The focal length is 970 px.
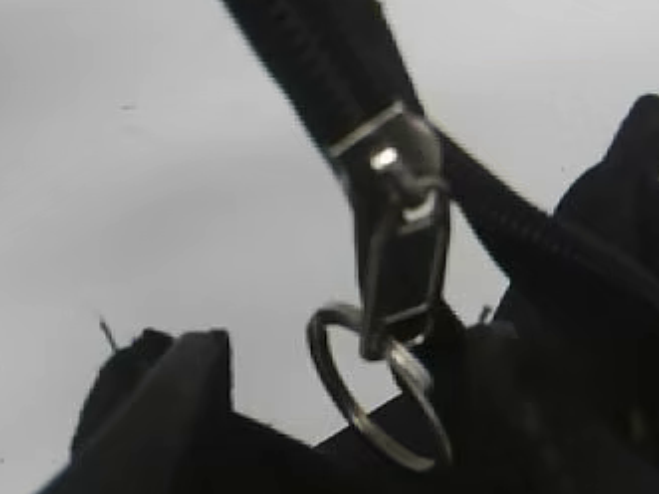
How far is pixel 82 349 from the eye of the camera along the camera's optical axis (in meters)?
0.323

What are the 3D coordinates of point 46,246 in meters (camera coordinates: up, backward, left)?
(0.001, -0.340, 0.097)

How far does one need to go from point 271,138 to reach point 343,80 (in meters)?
0.282

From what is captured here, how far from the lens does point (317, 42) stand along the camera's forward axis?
0.271ft

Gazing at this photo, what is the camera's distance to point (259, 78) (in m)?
0.378

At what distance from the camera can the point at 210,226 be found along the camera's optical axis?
346 millimetres

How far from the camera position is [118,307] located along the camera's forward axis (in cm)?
33.0

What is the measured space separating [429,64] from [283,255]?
104mm

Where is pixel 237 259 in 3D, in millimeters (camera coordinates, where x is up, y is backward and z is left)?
(-4, -341, 32)

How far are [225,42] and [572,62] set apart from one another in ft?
0.459

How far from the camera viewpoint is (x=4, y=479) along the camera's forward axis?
0.994 feet

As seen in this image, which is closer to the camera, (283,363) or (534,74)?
(283,363)

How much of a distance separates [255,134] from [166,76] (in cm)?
4.3

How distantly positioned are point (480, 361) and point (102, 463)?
0.042 metres

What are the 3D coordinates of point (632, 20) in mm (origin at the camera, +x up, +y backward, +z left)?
(95, -404, -127)

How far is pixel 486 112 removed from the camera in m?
0.377

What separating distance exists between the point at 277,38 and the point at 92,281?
265 mm

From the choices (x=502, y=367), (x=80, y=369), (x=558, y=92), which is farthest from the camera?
(x=558, y=92)

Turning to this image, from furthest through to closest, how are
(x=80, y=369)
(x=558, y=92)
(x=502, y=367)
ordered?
(x=558, y=92)
(x=80, y=369)
(x=502, y=367)

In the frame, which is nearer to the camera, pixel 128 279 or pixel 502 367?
pixel 502 367

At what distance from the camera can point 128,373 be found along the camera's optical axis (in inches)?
4.98

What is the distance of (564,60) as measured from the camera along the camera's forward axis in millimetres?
392

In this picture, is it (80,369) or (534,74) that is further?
(534,74)
